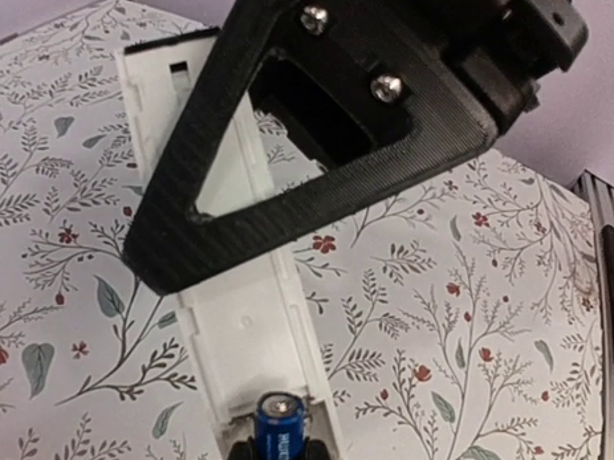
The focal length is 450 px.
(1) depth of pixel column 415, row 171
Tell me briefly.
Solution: The camera is 9.0 cm from pixel column 415, row 171.
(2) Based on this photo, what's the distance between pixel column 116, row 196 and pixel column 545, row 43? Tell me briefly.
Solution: My estimate is 29.8 cm.
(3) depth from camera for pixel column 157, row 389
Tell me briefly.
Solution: That's 22.6 cm.
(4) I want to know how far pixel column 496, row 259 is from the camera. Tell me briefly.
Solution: Close to 36.6 cm.
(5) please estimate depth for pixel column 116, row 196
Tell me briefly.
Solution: I'd say 31.0 cm.
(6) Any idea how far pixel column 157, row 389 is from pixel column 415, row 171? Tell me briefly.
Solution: My estimate is 19.7 cm.
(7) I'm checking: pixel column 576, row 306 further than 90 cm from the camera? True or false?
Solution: false
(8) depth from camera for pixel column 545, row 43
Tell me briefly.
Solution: Roughly 8.1 cm.
